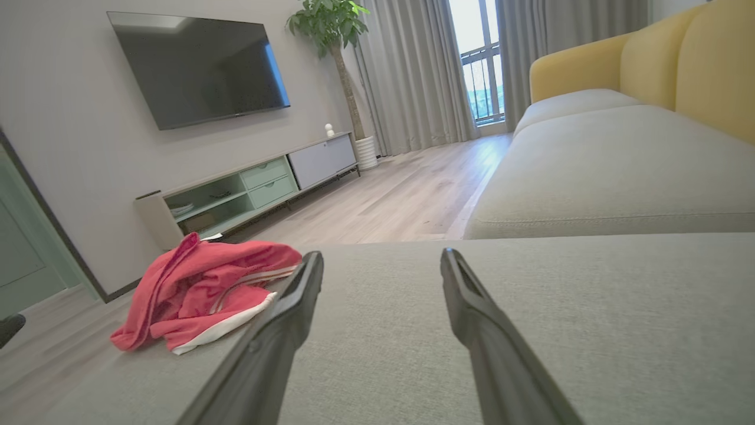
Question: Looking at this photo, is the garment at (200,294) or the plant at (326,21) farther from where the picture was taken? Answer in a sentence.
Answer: The plant is farther.

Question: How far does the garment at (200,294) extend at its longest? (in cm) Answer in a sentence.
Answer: I'd say 25 centimetres.

